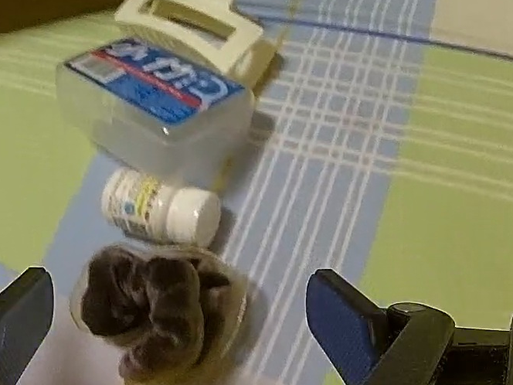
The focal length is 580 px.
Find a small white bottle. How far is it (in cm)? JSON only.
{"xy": [153, 212], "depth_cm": 23.7}
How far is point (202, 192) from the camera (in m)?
0.236
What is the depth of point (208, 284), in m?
0.226
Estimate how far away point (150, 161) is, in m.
0.238
